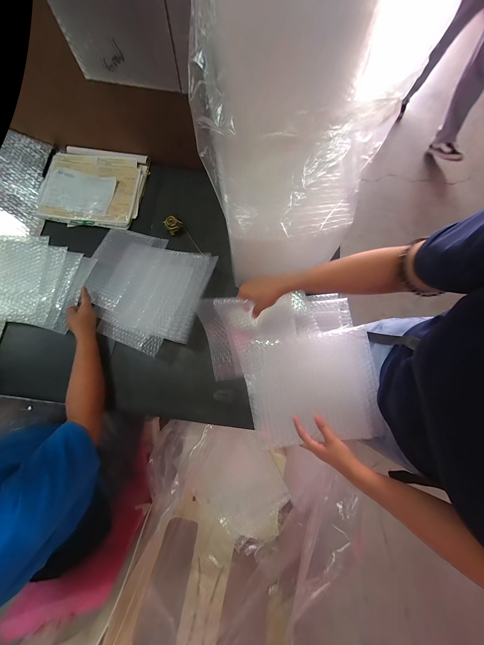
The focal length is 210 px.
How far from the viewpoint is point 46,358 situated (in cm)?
61.4

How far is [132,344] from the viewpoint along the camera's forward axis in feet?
1.846

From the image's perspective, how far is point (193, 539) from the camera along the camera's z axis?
691 mm

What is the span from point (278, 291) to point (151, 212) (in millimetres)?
560

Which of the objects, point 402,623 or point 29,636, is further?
point 402,623

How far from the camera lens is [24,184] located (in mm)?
688

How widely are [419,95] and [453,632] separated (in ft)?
11.150

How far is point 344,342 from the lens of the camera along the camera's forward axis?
476 mm

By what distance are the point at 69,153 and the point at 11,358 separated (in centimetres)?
69.3

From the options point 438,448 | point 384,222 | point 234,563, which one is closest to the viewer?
point 438,448

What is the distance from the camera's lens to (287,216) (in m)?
0.428

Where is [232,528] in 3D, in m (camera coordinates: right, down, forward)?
(-0.033, 0.705, 0.730)

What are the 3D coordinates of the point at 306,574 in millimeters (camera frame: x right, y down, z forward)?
(166, 651, 552)

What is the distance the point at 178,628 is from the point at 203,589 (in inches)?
3.55

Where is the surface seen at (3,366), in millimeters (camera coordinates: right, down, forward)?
(-652, 119, 584)

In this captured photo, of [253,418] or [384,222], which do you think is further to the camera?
[384,222]

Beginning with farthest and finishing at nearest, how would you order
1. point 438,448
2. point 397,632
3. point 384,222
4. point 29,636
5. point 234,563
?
point 384,222
point 397,632
point 234,563
point 29,636
point 438,448

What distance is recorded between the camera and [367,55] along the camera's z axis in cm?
37.5

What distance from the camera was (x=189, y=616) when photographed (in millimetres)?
538

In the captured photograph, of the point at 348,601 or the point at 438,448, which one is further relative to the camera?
the point at 348,601

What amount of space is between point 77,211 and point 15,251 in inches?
8.31

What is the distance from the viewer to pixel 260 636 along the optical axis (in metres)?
0.520

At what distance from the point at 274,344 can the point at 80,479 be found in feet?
1.715
